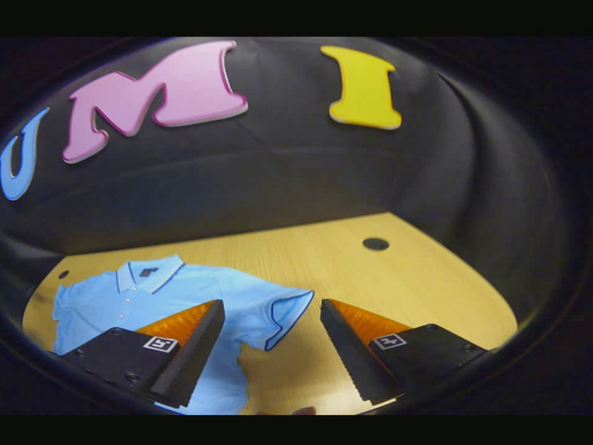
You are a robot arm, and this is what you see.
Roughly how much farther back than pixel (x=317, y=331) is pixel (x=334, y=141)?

The gap is 6.0 inches.

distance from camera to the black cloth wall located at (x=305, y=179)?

Around 15.4 inches.

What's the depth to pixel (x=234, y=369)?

Somewhere near 5.0 inches.

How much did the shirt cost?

The photo gives no way to tell what the shirt cost.

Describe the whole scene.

A light blue collared shirt lies on a light wooden table, with two black and orange gripper fingers reaching in from the bottom. Behind the table is a black backdrop with large colourful letters on it, including a pink M and a yellow I. The view is a wide, curved one with dark edges.

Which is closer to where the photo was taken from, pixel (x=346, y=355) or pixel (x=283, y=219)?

Pixel (x=346, y=355) is the nearer one.

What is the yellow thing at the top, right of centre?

A large letter I

